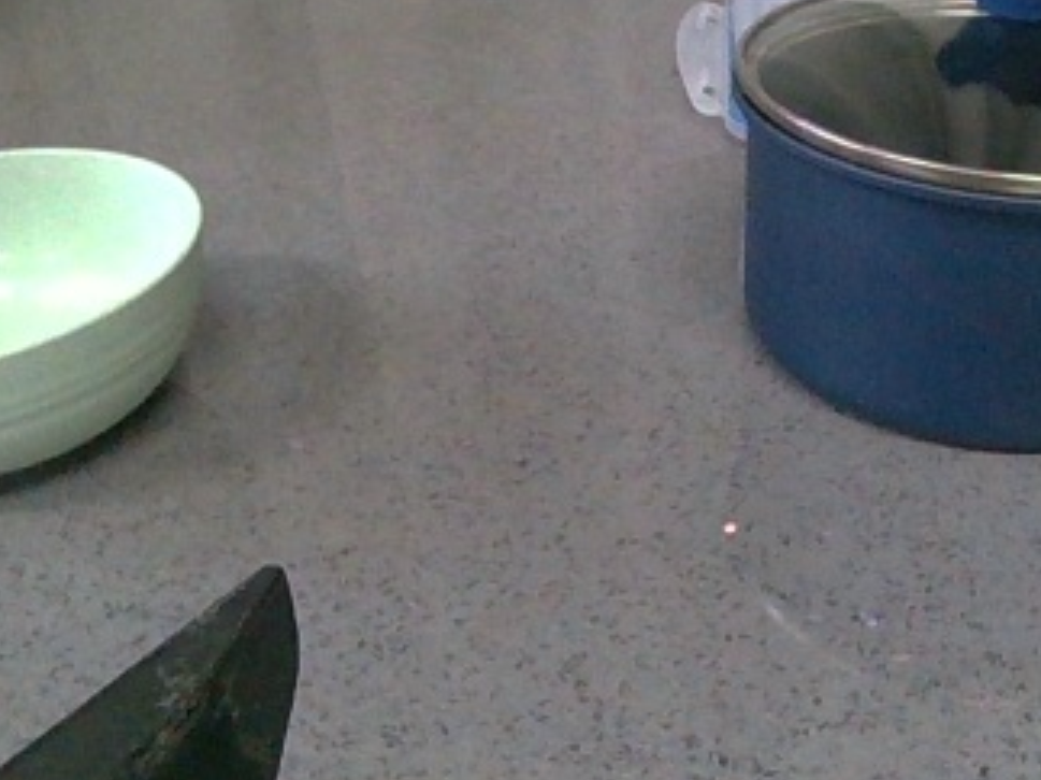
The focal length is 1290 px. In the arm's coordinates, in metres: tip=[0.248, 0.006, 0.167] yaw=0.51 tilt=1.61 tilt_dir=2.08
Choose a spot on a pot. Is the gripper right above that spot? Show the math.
Pot: at (1010, 249)
Spot straight below the gripper: below the picture
Offset right in the picture ~ 0.072 m
Offset up in the picture ~ 0.225 m
Picture right, in the arm's axes = (cos(yaw), sin(yaw)) = (cos(0.51), sin(0.51)) = (0.873, 0.488)
Picture up, in the arm's axes = (-sin(yaw), cos(yaw)) = (-0.488, 0.873)
Move = offset right * picture right + offset up * picture up = 0.072 * (0.873, 0.488) + 0.225 * (-0.488, 0.873) = (-0.047, 0.232) m
Target = tip + move = (0.248, 0.006) + (-0.047, 0.232) = (0.201, 0.238) m
Length of the move = sqrt((-0.047)**2 + 0.232**2) = 0.237 m
Lined up (within 0.02 m)? 0.237 >= 0.02, so no
